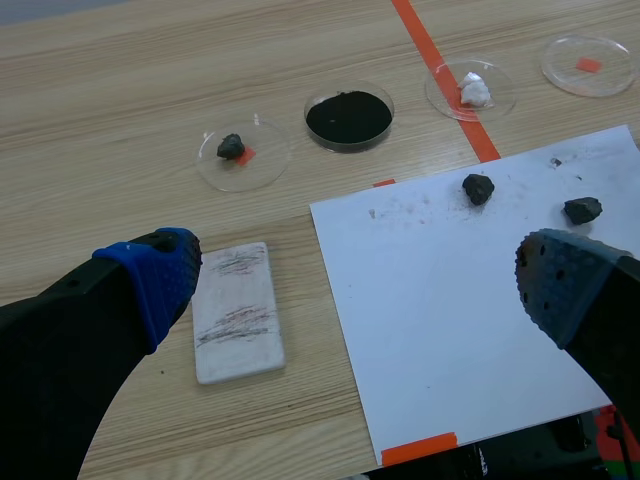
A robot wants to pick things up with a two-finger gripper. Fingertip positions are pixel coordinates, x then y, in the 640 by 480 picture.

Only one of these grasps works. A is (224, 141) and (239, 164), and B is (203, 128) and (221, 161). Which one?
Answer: A

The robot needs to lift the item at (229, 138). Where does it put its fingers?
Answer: [[222, 136], [245, 168]]

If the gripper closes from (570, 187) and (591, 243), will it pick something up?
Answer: Yes

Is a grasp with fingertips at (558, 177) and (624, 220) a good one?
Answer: No

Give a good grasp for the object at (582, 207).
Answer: [[551, 196], [603, 229]]

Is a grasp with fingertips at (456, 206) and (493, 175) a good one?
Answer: Yes

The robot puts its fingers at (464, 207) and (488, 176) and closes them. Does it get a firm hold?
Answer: Yes

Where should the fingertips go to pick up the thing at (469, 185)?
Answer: [[449, 181], [503, 201]]

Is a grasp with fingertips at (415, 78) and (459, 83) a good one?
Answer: No

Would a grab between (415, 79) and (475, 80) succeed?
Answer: No

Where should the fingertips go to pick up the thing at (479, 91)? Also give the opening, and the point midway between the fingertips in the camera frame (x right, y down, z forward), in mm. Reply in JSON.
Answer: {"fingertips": [[449, 93], [497, 92]], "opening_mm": 47, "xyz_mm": [152, -157, 397]}

